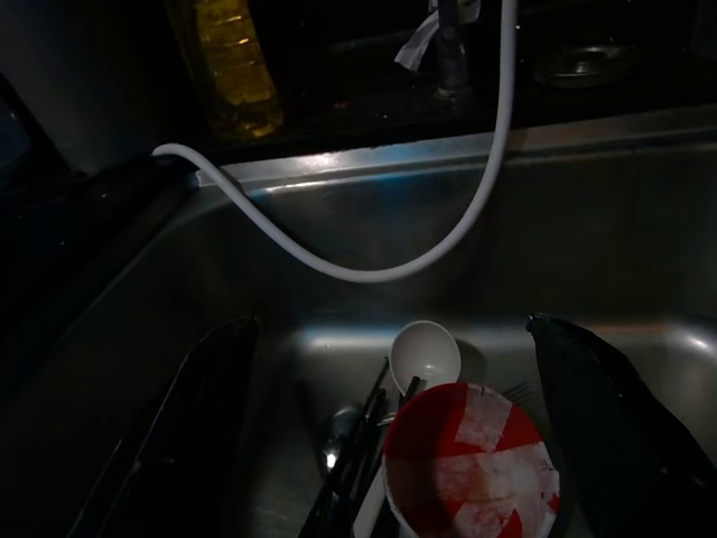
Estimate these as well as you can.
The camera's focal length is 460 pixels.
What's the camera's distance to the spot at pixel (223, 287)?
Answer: 17.2 inches
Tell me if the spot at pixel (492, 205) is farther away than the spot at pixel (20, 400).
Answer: yes
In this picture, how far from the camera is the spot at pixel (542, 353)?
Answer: 3.8 inches
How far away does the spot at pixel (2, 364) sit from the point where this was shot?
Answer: 10.7 inches
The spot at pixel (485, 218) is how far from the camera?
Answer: 15.5 inches
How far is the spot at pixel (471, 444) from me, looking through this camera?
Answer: 15.4 inches
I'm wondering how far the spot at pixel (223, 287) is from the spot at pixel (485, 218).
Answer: 9.9 inches
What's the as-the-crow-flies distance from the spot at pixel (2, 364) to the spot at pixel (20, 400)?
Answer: 0.9 inches
